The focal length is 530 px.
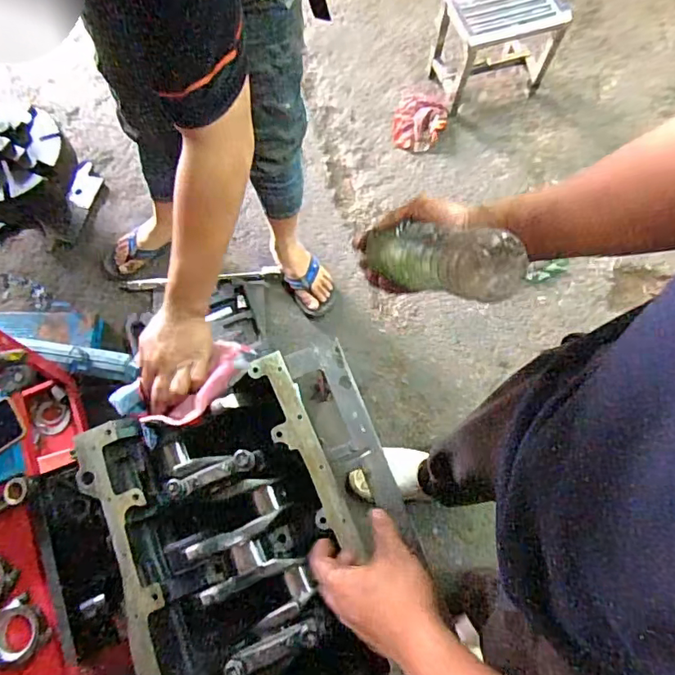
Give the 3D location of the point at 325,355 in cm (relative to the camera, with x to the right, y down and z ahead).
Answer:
(-2.6, 3.5, 102.0)

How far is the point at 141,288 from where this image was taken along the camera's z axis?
1391 millimetres

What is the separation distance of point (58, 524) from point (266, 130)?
0.786m

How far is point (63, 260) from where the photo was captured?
1427mm

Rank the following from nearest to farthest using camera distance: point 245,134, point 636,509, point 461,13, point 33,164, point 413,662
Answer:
point 636,509, point 413,662, point 245,134, point 33,164, point 461,13

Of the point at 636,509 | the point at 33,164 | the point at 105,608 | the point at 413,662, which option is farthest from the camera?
the point at 33,164

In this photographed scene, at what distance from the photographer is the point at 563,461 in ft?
1.300

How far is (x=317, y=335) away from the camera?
1362mm

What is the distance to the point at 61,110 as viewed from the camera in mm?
1591

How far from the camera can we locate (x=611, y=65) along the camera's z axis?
68.46 inches

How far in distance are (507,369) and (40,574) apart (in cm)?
109.4

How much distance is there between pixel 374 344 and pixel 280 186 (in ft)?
1.559

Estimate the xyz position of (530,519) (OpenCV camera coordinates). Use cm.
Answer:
(15.6, 14.9, 44.0)

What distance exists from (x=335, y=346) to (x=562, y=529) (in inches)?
26.71

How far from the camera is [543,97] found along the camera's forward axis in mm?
1662

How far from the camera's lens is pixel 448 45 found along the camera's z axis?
1.727m

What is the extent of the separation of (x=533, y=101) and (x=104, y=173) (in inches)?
52.10

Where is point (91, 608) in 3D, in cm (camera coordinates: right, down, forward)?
(-38.9, 42.6, 80.5)

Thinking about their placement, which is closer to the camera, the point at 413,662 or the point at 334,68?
the point at 413,662

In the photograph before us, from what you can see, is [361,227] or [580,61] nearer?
[361,227]

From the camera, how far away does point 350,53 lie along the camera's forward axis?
1.736 metres

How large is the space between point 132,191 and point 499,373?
113.6 cm

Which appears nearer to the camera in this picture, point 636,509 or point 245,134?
point 636,509
